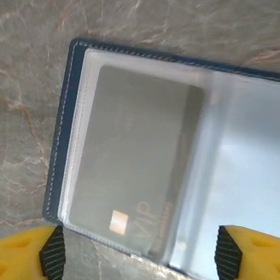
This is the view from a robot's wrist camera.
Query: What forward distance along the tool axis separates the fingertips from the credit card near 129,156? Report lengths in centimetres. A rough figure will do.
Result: about 7 centimetres
